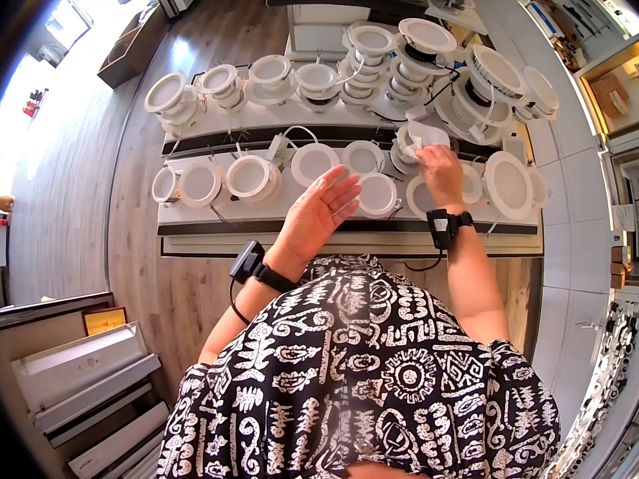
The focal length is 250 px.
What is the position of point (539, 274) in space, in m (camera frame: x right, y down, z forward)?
(1.758, 0.262, 1.367)

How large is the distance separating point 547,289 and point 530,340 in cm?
47.2

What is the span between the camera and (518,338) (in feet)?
4.410

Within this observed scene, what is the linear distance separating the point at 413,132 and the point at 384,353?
424 millimetres

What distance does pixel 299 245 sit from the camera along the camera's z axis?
0.353 m

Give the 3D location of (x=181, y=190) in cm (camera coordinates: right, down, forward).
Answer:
(-26.7, -9.6, 41.4)

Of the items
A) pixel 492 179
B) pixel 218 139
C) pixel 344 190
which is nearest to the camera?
pixel 344 190

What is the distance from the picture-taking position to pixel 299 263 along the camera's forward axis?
365 millimetres

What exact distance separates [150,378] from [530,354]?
298.1 cm

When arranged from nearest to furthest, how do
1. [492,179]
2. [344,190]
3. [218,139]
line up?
[344,190] → [492,179] → [218,139]

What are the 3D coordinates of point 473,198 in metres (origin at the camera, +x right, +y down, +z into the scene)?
(0.332, -0.093, 0.454)

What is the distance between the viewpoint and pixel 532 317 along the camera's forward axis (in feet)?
4.461

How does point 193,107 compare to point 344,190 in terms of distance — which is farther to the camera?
point 193,107

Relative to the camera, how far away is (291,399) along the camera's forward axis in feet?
0.525

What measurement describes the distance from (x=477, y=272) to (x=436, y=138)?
0.284 meters

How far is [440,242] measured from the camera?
0.379 metres

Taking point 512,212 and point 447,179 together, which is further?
point 512,212

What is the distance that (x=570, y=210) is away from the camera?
1032 mm

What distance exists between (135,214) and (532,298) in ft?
9.655

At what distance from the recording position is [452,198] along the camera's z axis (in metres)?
0.388

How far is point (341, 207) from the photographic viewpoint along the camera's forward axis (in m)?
0.392

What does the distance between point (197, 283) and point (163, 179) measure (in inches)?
39.38

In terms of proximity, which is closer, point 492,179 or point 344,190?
point 344,190
